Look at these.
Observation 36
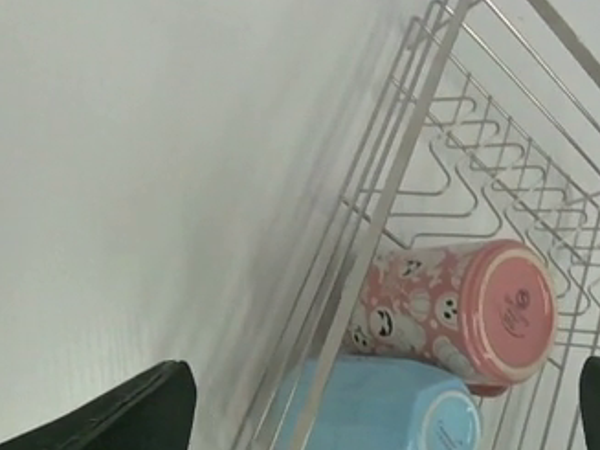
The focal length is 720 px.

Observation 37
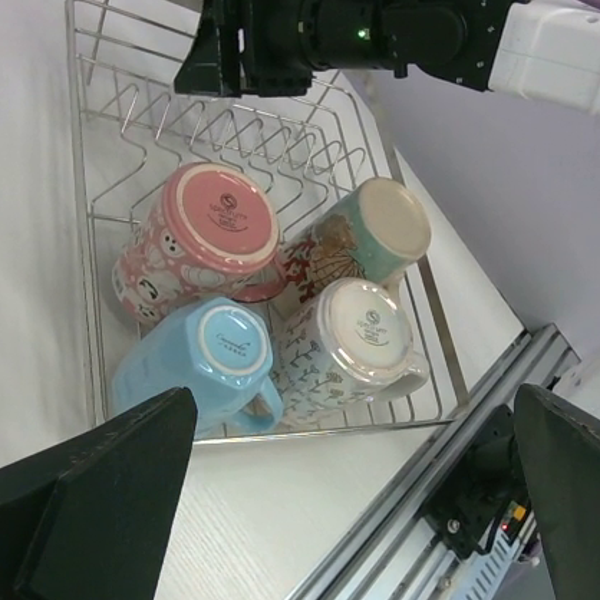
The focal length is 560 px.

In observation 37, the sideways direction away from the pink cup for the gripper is right.
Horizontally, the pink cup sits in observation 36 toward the right.
